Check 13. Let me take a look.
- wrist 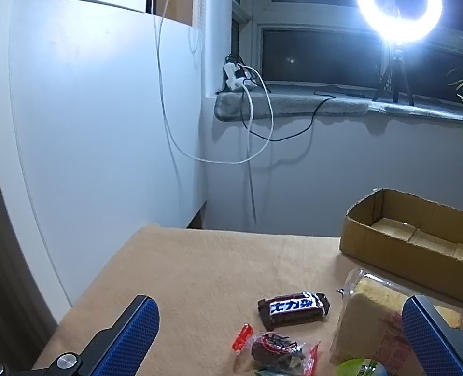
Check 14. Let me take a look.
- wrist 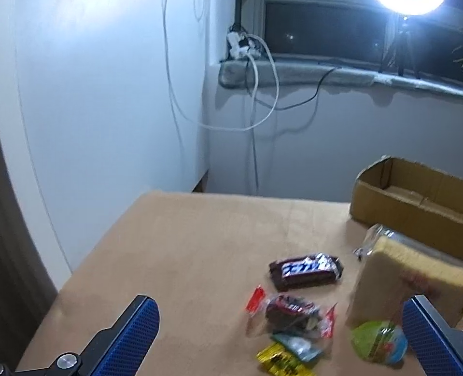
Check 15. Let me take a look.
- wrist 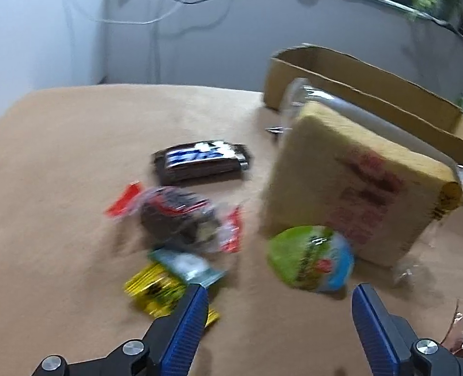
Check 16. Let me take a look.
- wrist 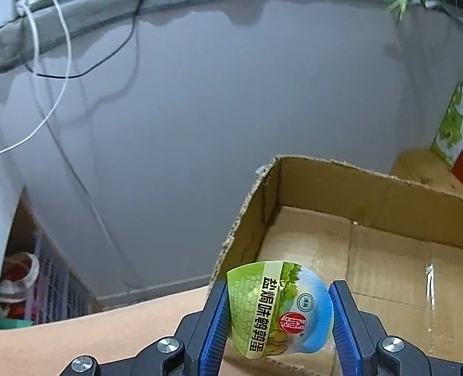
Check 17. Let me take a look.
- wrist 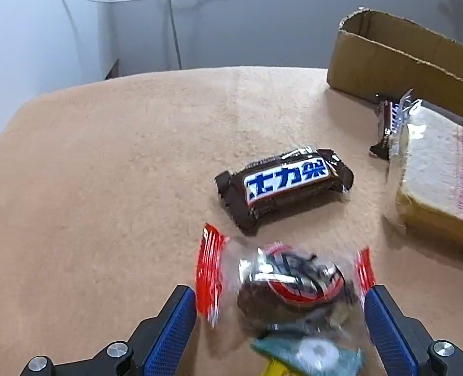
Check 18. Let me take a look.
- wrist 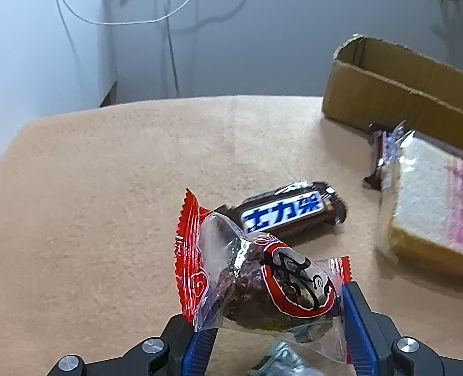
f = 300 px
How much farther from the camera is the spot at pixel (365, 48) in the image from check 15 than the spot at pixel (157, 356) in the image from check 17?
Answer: 24.3 inches.
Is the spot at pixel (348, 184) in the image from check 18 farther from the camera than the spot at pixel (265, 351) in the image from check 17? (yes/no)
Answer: Yes.
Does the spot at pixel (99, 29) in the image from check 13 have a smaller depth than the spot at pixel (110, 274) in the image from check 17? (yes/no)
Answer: No.
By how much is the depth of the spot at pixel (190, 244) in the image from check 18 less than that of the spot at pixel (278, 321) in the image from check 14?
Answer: 5.5 inches.
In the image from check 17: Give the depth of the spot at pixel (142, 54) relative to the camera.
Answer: 25.6 inches.
